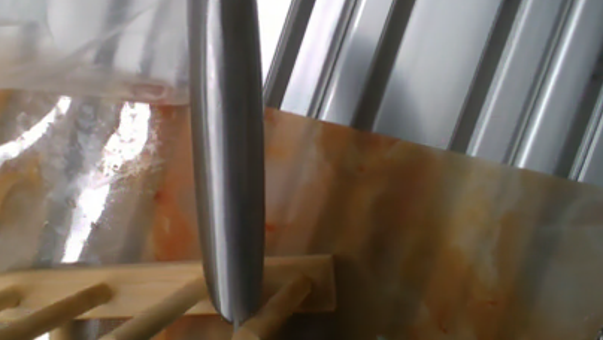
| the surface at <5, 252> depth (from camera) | 12.1 inches. |
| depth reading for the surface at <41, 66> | 11.0 inches. |
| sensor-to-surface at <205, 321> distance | 11.2 inches. |
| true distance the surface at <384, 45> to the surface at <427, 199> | 2.6 inches. |
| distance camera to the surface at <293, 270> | 10.9 inches. |
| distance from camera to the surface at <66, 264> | 11.9 inches. |
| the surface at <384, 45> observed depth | 11.1 inches. |
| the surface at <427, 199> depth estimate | 10.9 inches. |
